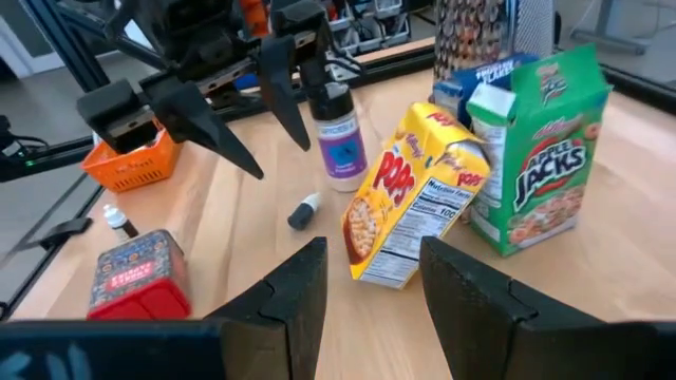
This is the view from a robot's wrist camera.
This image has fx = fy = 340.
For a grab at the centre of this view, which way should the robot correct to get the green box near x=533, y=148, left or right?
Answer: Right.
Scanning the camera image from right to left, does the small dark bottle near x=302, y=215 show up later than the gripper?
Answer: Yes.
